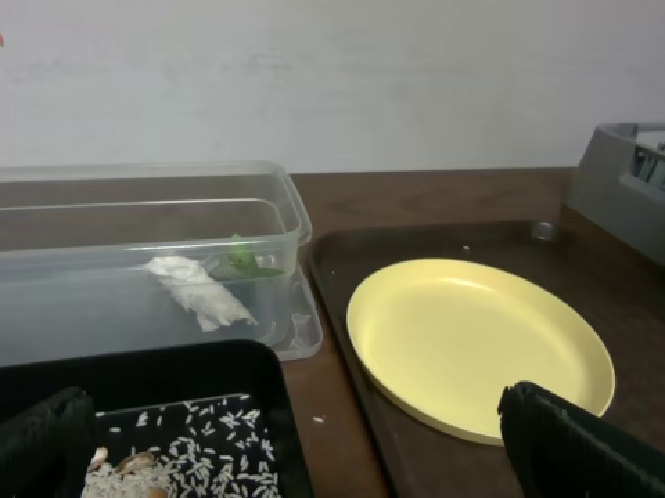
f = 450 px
Given the spot at <600, 91> and the spot at <45, 383>, return the one farther from the camera.
Answer: The spot at <600, 91>.
The spot at <341, 285>: less than 30 centimeters from camera?
Answer: No.
What distance is the spot at <342, 179> from the camera at? Answer in centimetres.
Answer: About 61 centimeters.
In this image, which is closer: the spot at <488, 372> or the spot at <136, 356>?
Answer: The spot at <136, 356>.
What is the true 3D distance from the spot at <342, 179> to the spot at <45, 383>? Answer in centimetres.
Answer: About 44 centimeters.
Find the depth of the spot at <295, 374>. Answer in centimetres.
Answer: About 31 centimeters.
how far between the spot at <341, 285> and the spot at <136, 356>
Answer in centimetres.
Answer: About 19 centimeters.
